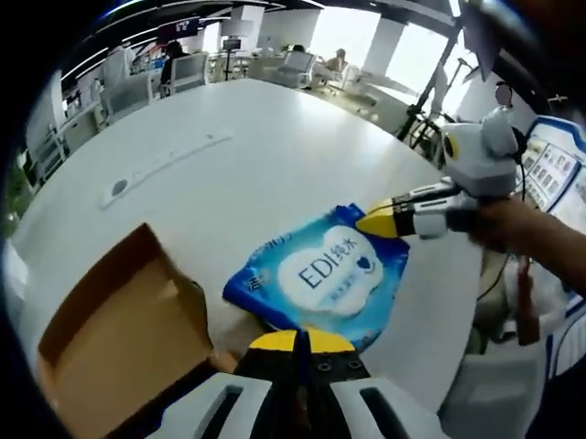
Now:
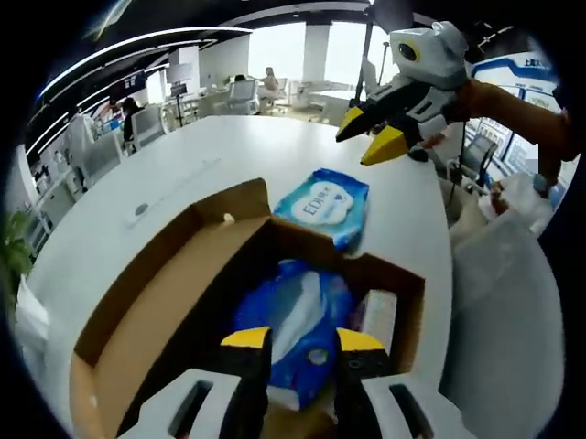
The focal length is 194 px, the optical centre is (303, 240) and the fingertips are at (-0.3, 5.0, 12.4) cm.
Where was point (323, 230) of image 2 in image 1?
[321, 327]
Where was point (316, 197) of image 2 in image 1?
[328, 253]
